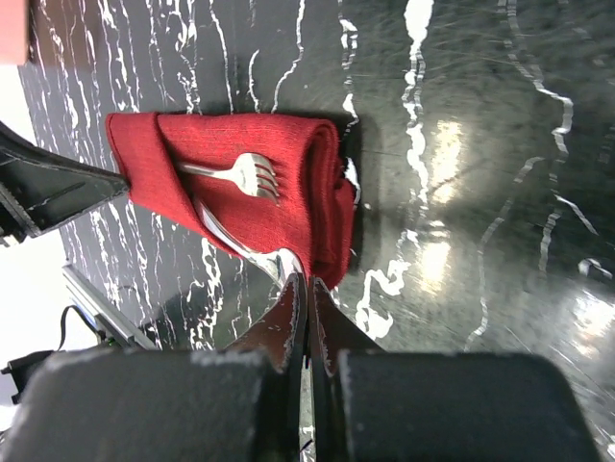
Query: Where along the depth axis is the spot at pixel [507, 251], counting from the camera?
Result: approximately 15.3 cm
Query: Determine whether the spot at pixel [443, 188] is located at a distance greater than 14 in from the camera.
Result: nope
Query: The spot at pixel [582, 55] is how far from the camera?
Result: approximately 12.0 cm
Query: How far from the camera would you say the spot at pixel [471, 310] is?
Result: approximately 17.1 cm
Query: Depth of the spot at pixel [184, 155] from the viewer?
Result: approximately 26.9 cm
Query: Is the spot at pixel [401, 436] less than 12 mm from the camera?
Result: nope
